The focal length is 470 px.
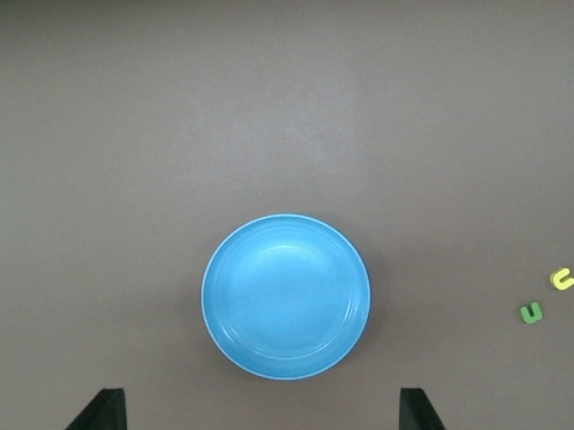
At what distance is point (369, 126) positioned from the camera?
559 millimetres

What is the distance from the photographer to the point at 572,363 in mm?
571

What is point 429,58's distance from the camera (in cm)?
55.6

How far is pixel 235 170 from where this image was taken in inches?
22.07

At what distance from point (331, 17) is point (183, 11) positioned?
17.5 centimetres

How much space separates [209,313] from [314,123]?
0.845 feet

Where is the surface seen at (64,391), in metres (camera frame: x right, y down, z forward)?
(-0.276, 0.218, 0.570)

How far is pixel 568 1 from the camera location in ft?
1.817

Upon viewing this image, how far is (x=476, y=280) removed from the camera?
1.859 ft

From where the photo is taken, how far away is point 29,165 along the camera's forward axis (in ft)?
1.833

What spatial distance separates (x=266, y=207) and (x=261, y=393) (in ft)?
0.755

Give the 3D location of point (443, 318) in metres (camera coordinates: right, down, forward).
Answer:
(0.194, 0.128, 0.568)

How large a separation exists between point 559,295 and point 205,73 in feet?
1.678

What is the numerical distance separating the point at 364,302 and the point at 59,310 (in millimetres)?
371

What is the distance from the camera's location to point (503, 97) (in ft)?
1.831

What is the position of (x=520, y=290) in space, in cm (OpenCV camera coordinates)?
(29.0, 9.4, 56.7)

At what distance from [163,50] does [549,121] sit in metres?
0.473

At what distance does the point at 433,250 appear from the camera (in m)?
0.565
